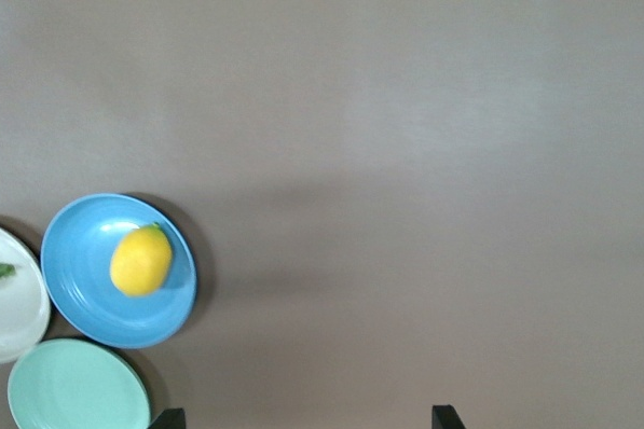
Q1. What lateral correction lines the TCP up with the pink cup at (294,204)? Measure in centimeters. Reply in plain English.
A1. This image doesn't seem to have a pink cup in it.

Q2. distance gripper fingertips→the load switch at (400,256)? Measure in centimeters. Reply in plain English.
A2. This photo doesn't show any load switch.

Q3. Locate the lemon with one point.
A3. (139,260)

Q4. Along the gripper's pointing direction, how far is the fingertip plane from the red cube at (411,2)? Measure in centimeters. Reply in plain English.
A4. There isn't a red cube in this view.

